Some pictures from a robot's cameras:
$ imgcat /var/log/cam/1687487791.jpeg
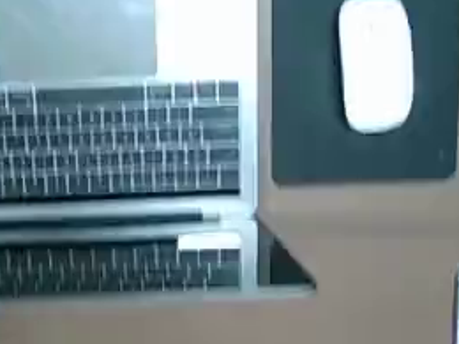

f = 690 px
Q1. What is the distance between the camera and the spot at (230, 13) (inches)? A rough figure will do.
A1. 23 inches.

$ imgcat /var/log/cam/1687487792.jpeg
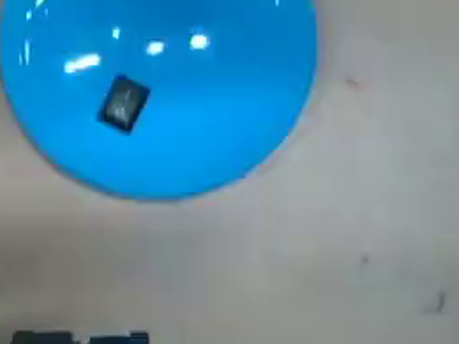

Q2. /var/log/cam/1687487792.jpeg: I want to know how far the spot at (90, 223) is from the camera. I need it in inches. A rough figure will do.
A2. 12 inches.

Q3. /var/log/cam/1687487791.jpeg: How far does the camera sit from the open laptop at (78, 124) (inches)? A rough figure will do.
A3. 23 inches.

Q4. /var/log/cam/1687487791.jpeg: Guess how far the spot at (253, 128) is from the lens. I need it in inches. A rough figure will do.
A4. 24 inches.

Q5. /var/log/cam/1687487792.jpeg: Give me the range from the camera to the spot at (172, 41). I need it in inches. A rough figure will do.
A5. 12 inches.

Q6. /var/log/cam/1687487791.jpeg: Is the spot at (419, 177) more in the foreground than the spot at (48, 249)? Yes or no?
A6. No.

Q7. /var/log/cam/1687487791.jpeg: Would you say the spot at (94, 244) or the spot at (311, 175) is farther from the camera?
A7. The spot at (311, 175).

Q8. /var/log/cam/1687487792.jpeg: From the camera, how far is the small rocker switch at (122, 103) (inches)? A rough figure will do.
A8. 10 inches.

